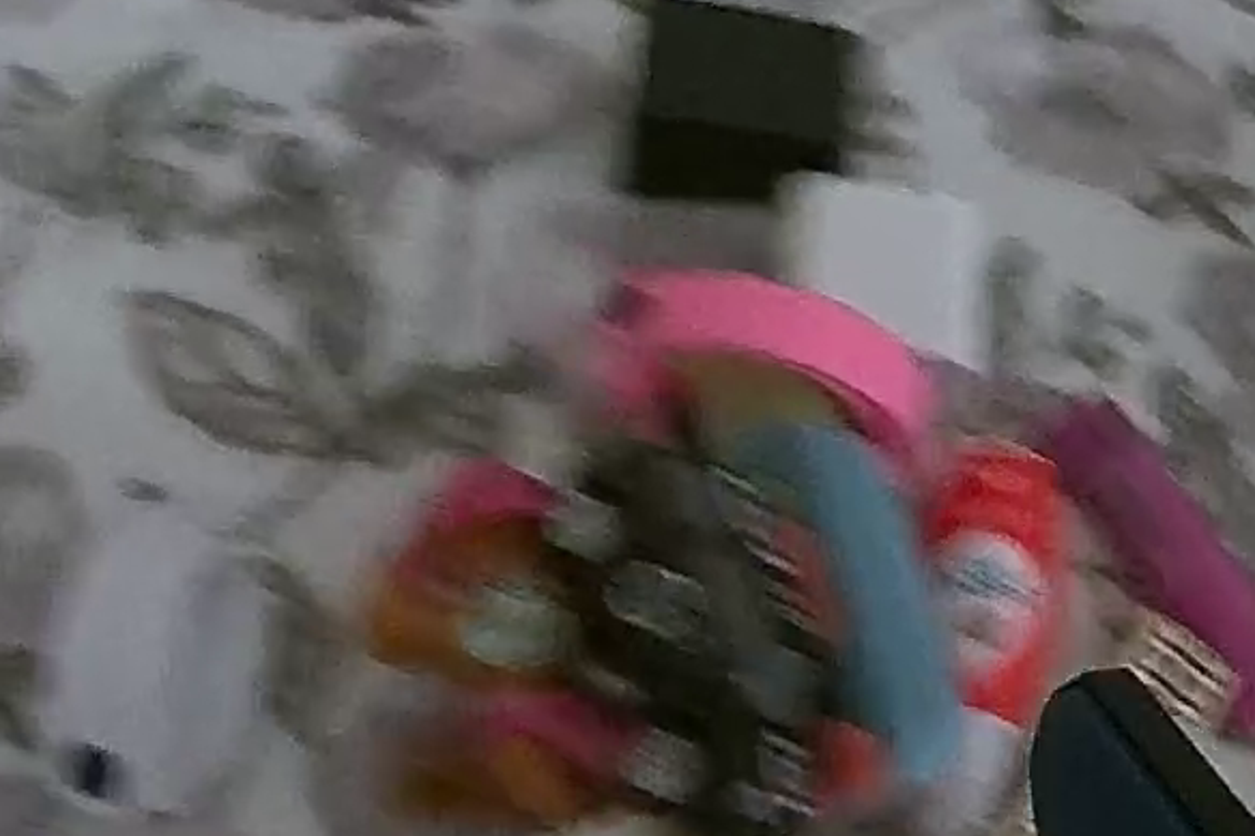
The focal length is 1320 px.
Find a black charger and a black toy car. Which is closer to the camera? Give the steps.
Black charger: at (740, 95), depth: about 28.2 cm
Black toy car: at (690, 643), depth: about 19.7 cm
Comparison: 19.7 < 28.2
Answer: black toy car
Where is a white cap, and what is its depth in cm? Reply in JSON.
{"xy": [151, 650], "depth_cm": 20.4}
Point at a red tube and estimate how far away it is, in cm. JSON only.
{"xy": [989, 568], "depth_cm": 22.6}
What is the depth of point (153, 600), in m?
0.208
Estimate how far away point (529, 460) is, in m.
0.267
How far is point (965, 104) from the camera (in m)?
0.308
